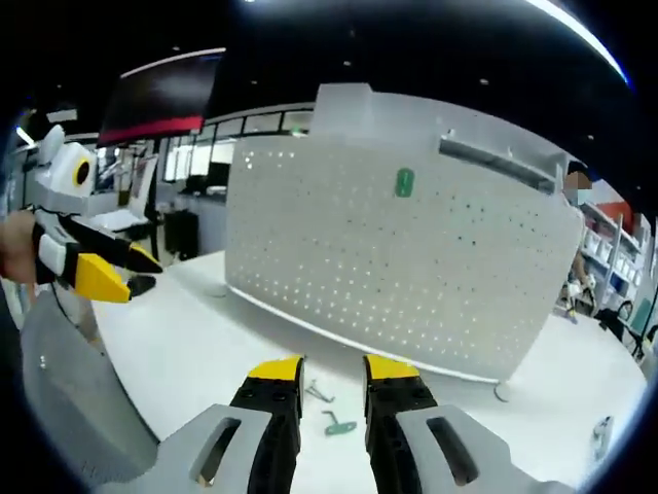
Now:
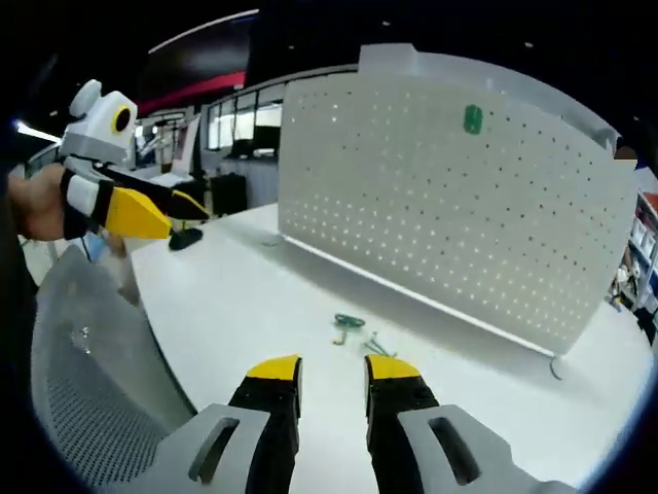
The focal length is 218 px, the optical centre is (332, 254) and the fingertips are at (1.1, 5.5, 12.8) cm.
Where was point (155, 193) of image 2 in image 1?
[114, 248]
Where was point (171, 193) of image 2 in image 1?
[128, 248]
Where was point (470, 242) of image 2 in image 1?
[401, 294]
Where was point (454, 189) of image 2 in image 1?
[386, 247]
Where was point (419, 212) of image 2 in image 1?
[353, 269]
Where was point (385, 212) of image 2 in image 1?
[321, 270]
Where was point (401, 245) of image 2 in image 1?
[336, 299]
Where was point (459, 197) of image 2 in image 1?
[390, 253]
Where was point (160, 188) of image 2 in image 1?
[119, 242]
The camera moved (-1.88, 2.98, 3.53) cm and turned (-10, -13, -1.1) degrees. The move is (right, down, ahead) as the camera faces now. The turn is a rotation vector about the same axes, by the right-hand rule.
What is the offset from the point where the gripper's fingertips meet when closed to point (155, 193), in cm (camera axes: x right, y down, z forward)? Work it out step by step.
In image 1: (114, 248)
Lens distortion: too large to triangulate
Depth: about 15.3 cm
Right of the camera: about -17.1 cm
Down from the camera: about -5.8 cm
Offset = (right, down, depth) - fingertips = (-17.1, -5.8, 15.3) - (1.1, 5.5, 12.8) = (-18.2, -11.3, 2.5) cm
Between the fingers? no
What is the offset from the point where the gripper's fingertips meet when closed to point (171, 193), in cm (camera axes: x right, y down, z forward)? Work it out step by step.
In image 1: (128, 248)
Lens distortion: too large to triangulate
Depth: about 16.3 cm
Right of the camera: about -15.7 cm
Down from the camera: about -5.9 cm
Offset = (right, down, depth) - fingertips = (-15.7, -5.9, 16.3) - (1.1, 5.5, 12.8) = (-16.8, -11.4, 3.5) cm
Between the fingers? no
